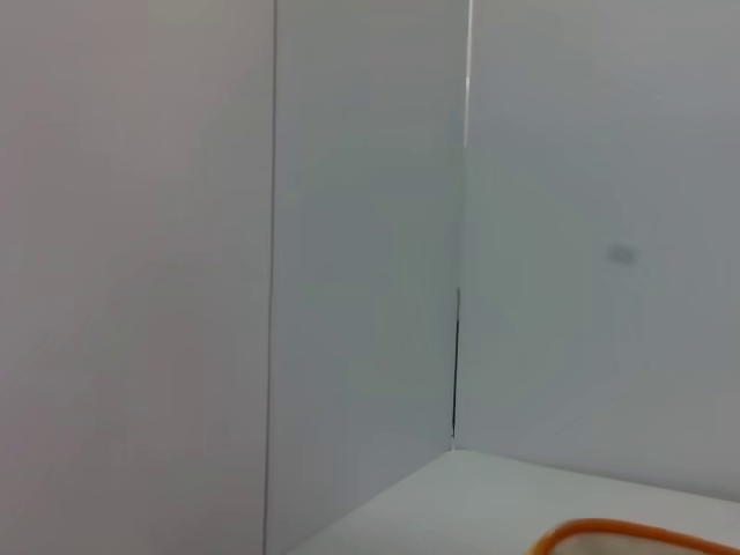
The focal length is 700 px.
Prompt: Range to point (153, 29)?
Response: Approximately 47.7 cm.

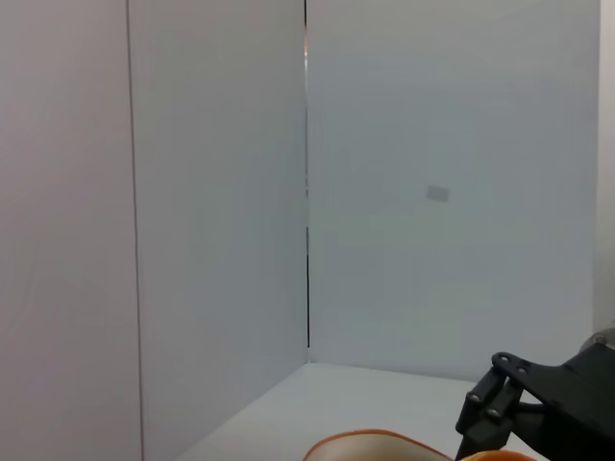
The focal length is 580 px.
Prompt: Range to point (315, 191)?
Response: Approximately 95.0 cm.

